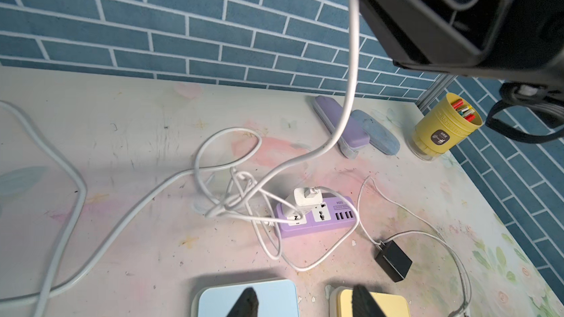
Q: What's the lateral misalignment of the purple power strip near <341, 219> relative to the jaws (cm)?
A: My estimate is 6.8 cm to the right.
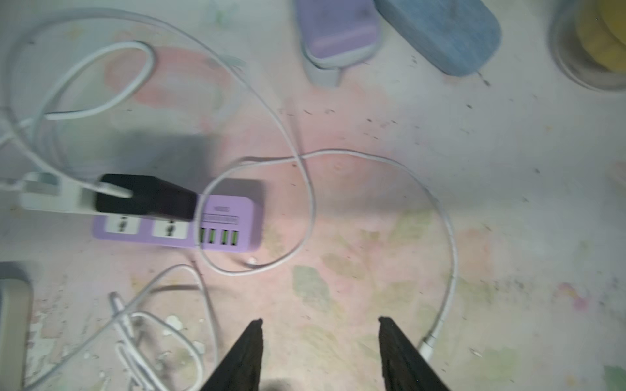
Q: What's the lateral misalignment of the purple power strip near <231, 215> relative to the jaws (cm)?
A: My estimate is 8.2 cm to the left.
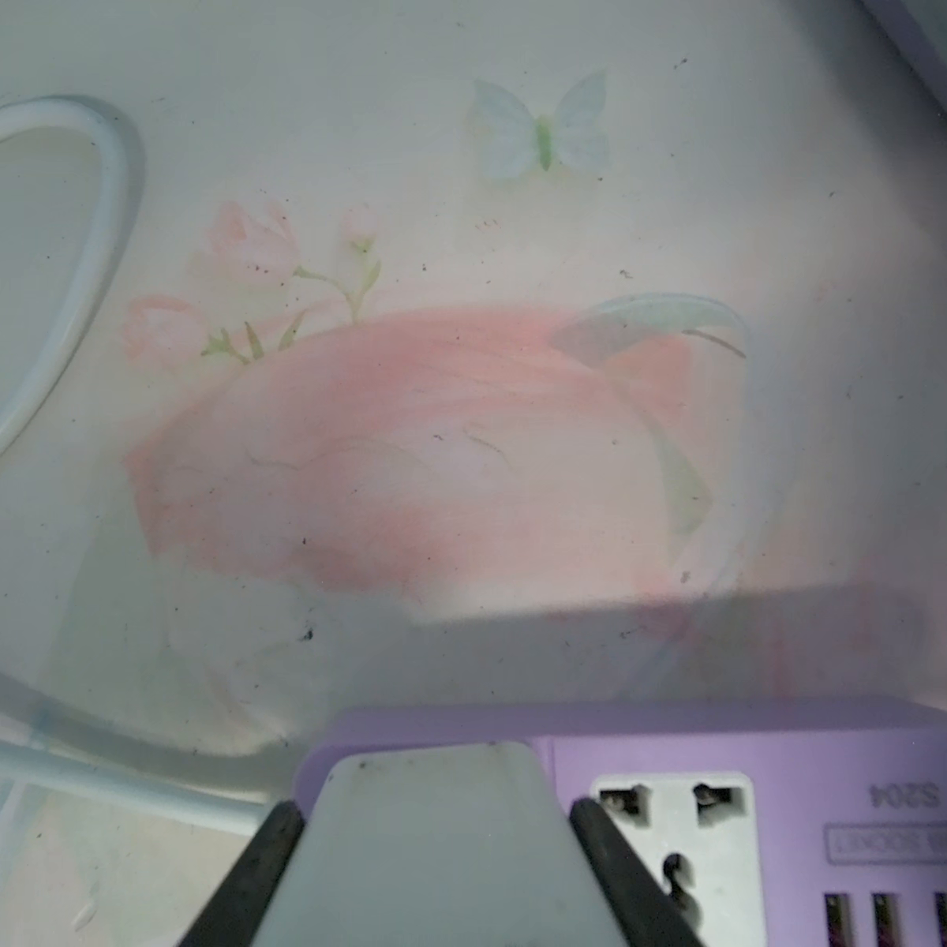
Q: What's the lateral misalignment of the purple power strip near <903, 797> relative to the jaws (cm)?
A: My estimate is 9.6 cm to the right.
